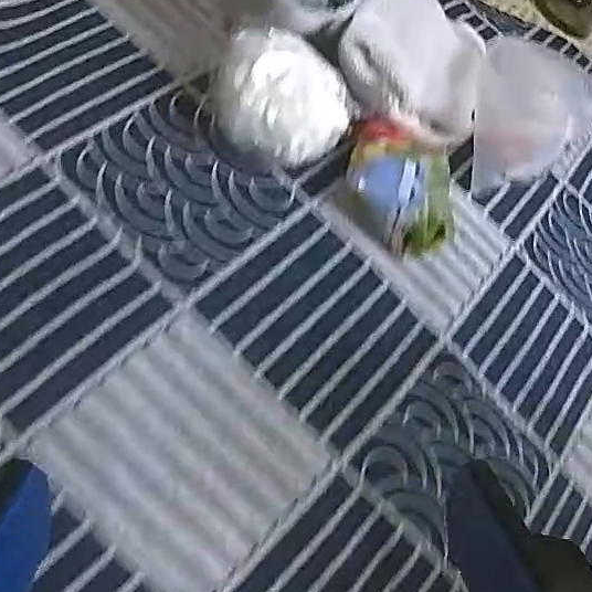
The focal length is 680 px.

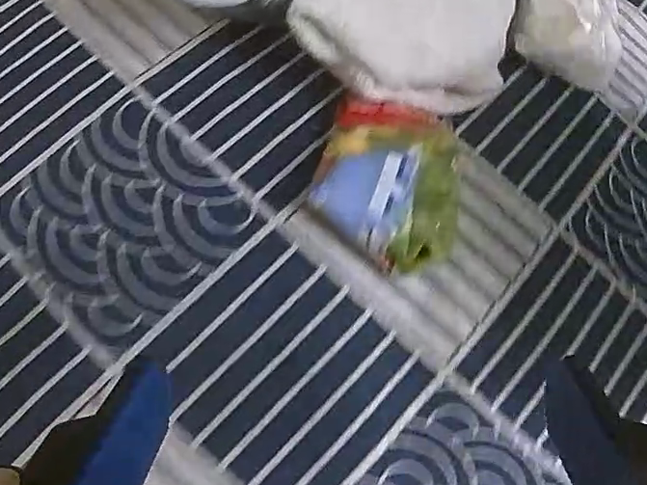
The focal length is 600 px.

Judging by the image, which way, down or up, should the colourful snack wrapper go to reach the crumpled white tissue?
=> up
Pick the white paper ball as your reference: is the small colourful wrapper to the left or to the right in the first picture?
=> right
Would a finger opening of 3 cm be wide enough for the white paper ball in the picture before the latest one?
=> No
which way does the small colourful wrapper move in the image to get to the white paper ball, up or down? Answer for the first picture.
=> up
